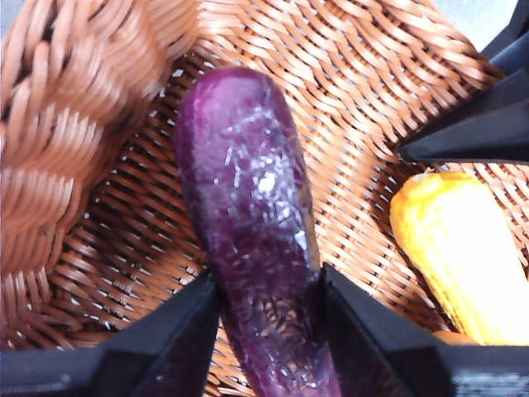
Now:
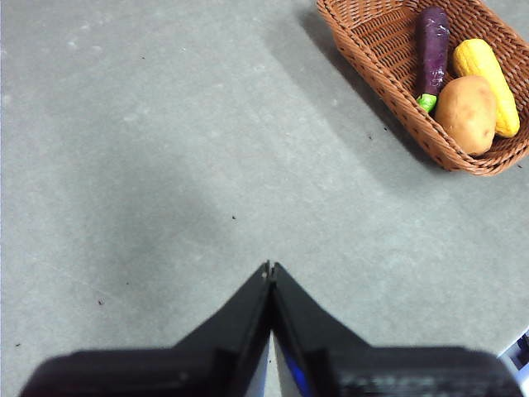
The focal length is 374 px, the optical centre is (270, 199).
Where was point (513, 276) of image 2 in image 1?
out of view
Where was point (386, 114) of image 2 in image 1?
out of view
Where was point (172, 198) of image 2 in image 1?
out of view
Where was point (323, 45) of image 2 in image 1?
out of view
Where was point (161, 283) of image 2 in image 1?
out of view
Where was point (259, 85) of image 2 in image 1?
out of view
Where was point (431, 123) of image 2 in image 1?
out of view
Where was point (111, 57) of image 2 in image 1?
out of view
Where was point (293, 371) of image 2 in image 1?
on the gripper
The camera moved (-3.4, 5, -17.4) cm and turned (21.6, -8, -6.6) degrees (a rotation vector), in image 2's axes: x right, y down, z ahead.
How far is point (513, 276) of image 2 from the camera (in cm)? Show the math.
Same point in image 1: out of view, so can't triangulate
Depth by eye: about 39.4 cm
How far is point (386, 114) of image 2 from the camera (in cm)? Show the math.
Same point in image 1: out of view, so can't triangulate
Depth by eye: about 46.4 cm
